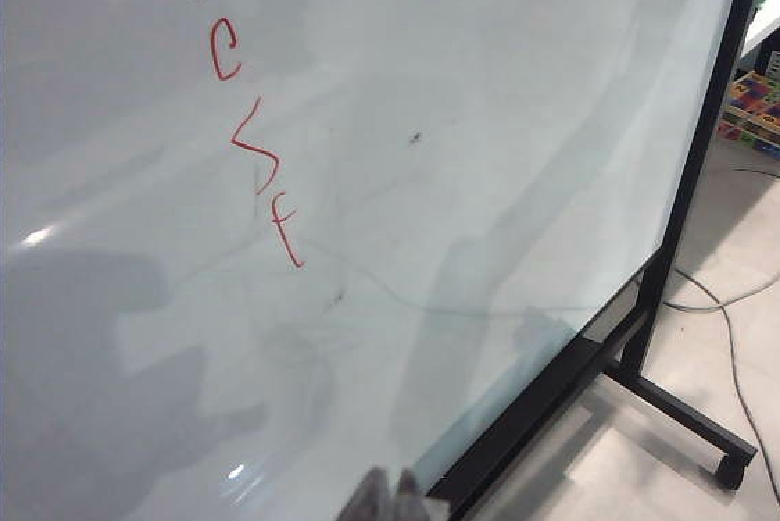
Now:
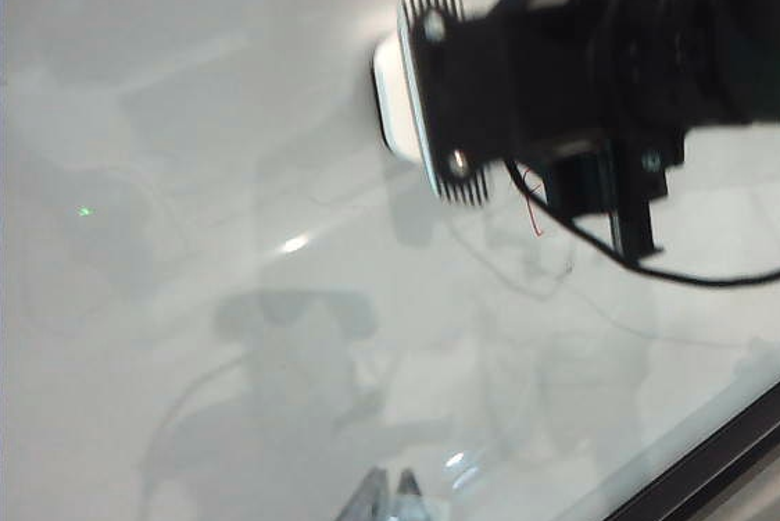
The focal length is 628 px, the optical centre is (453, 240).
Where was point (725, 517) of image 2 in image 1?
[509, 481]
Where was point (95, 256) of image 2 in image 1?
out of view
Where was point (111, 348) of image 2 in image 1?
out of view
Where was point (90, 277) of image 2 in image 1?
out of view
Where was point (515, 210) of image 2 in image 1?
[267, 241]
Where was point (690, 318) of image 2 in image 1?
[470, 321]
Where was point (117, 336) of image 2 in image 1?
out of view
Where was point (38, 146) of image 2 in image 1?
out of view
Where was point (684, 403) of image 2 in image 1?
[468, 399]
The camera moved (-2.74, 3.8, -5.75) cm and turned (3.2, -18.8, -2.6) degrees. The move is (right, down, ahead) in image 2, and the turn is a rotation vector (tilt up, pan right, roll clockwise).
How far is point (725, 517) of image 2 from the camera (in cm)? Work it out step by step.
In image 1: (509, 481)
Lens distortion: small
With the camera's turn undone = (509, 481) rotated by (-3.2, 18.8, 2.6) degrees = (722, 553)
Shift in y = 553 − 517 = 36 px
Pixels from centre = 553 − 240 = 313 px
Depth = (focal length × move down − pixels from centre × move ahead) / shift = (628 × 3.8 − 313 × (-5.75)) / 36 = (2386.4 − (-1799.75)) / 36 = 4186.15 / 36 = 116.3 cm
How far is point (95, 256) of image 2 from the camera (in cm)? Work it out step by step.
In image 1: out of view, so can't triangulate
Estimated depth ≈ 28.5 cm
